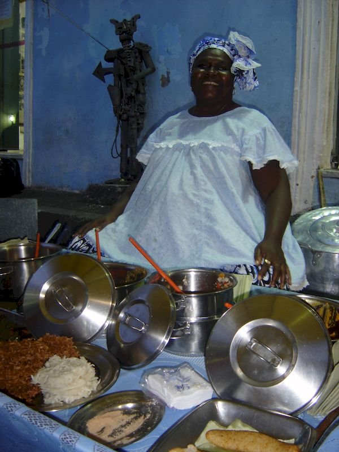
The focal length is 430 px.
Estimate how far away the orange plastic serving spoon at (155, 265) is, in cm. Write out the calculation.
Edges: (128, 237), (181, 293)
Actual size across the view ≈ 28.0 cm
Size in pixels = √((181 − 128)² + (293 − 237)²) = 77 px
Depth = focal length × actual size ÷ size in pixels = 430 × 28.0 ÷ 77 = 156.4 cm
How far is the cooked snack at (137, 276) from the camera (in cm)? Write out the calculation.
Edges: (125, 277), (147, 272)
Actual size across the view ≈ 9.8 cm
Size in pixels = √((147 − 125)² + (277 − 272)²) = 23 px
Depth = focal length × actual size ÷ size in pixels = 430 × 9.8 ÷ 23 = 183.2 cm
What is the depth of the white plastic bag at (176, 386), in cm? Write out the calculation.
Edges: (145, 392), (207, 381)
Actual size across the view ≈ 17.6 cm
Size in pixels = √((207 − 145)² + (392 − 381)²) = 63 px
Depth = focal length × actual size ÷ size in pixels = 430 × 17.6 ÷ 63 = 120.1 cm
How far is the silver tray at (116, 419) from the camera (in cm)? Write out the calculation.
Edges: (68, 426), (164, 407)
Actual size across the view ≈ 26.2 cm
Size in pixels = √((164 − 68)² + (426 − 407)²) = 98 px
Depth = focal length × actual size ÷ size in pixels = 430 × 26.2 ÷ 98 = 115.0 cm
